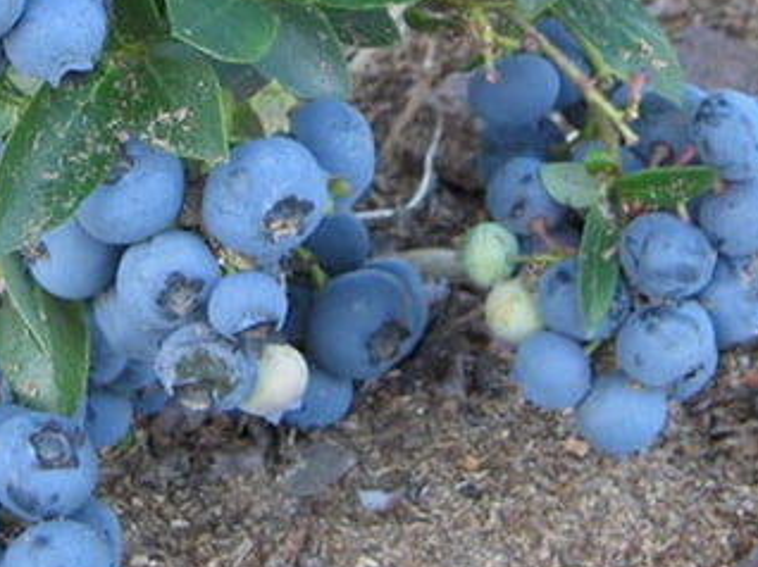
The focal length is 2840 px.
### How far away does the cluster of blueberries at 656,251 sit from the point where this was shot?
41.6cm

